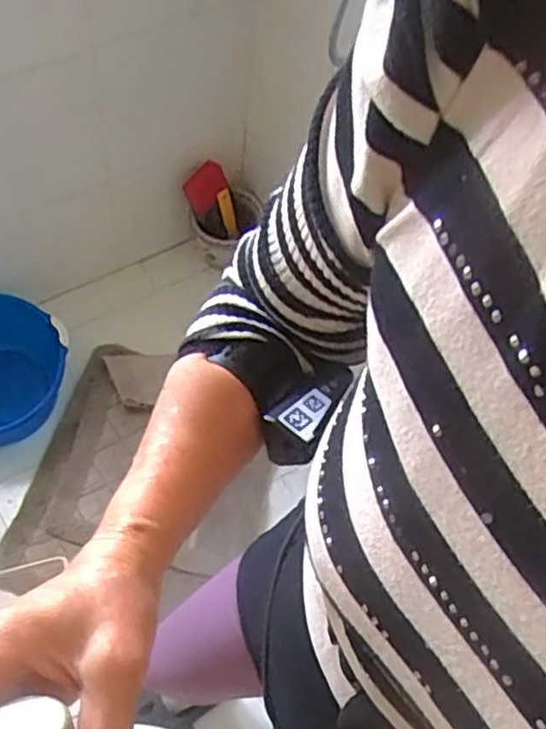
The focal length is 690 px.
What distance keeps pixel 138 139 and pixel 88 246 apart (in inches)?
10.69

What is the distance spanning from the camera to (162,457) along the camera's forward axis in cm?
36.0

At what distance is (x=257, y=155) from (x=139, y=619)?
1651 mm

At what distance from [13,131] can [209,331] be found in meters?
1.199

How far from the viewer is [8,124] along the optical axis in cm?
141.0

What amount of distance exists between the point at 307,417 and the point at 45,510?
1.164m

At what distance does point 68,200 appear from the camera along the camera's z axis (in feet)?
5.276

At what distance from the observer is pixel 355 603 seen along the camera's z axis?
1.029 feet

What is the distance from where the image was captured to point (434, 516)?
0.894ft

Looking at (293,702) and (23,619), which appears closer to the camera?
(23,619)

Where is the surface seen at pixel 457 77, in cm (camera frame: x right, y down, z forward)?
(5.4, -8.3, 23.7)

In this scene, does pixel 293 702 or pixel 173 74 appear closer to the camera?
pixel 293 702

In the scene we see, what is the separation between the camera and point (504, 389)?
239 mm

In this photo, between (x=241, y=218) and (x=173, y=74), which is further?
(x=241, y=218)

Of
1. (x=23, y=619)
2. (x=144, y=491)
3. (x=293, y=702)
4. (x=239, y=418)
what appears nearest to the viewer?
(x=23, y=619)

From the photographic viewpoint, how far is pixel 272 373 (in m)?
0.415

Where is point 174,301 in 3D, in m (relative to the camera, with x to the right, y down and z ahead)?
(-0.254, -0.139, 1.729)

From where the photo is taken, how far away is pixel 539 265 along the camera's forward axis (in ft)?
0.730

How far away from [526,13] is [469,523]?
0.159 meters

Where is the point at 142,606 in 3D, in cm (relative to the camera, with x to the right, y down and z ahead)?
(-5.9, 10.9, 28.9)

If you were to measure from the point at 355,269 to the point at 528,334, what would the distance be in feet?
0.335

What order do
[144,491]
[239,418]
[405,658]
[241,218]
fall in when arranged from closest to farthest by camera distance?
[405,658]
[144,491]
[239,418]
[241,218]

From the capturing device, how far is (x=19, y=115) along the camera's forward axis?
140.9cm
